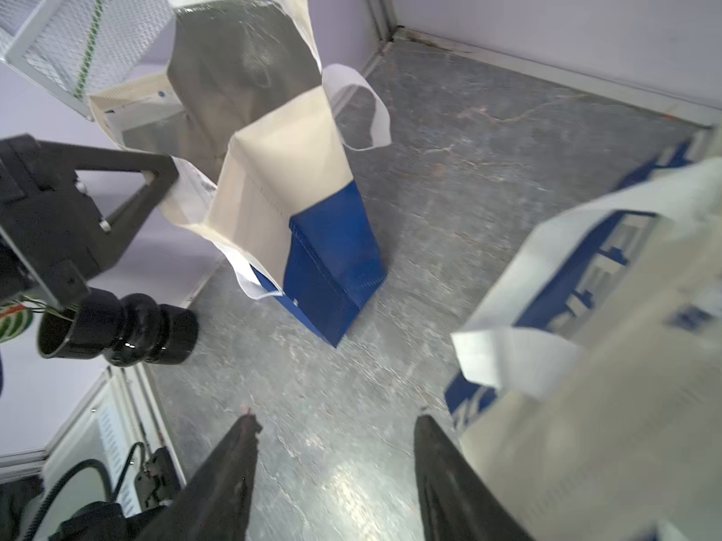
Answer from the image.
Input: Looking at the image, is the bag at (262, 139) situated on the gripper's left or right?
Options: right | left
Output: left
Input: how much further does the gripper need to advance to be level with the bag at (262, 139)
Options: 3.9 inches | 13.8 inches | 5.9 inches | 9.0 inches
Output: 5.9 inches
